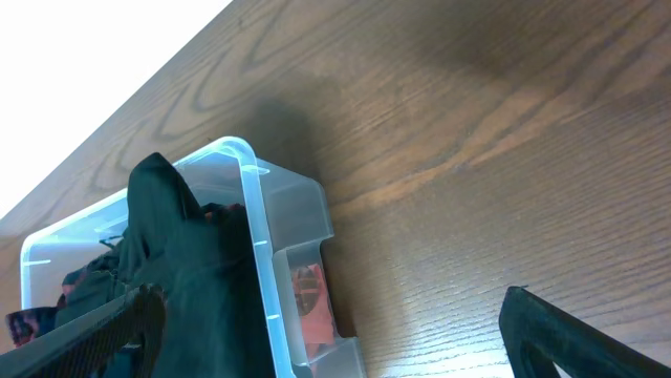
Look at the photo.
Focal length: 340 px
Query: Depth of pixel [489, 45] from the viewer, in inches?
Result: 11.8
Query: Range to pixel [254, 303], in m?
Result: 0.238
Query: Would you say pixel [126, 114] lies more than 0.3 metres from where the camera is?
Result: yes
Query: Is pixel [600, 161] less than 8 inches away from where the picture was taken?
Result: no
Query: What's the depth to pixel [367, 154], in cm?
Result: 35.1
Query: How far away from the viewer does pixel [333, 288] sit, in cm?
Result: 35.9
